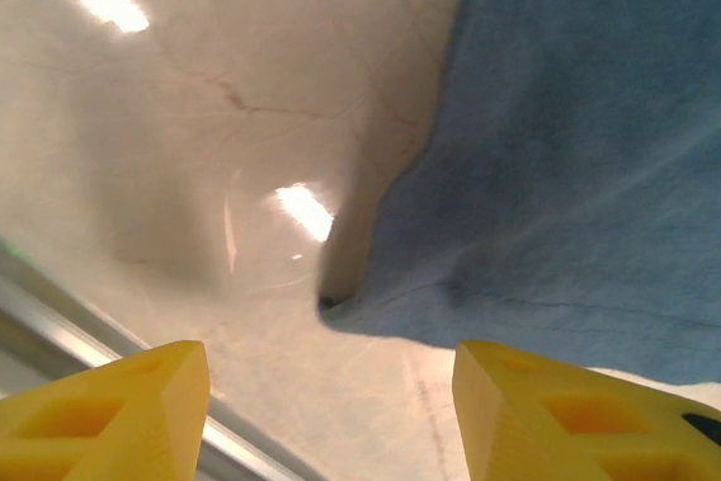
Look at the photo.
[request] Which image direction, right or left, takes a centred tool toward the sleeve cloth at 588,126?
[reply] right
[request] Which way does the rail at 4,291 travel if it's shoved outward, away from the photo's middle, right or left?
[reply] left
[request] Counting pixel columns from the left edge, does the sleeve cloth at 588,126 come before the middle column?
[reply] no
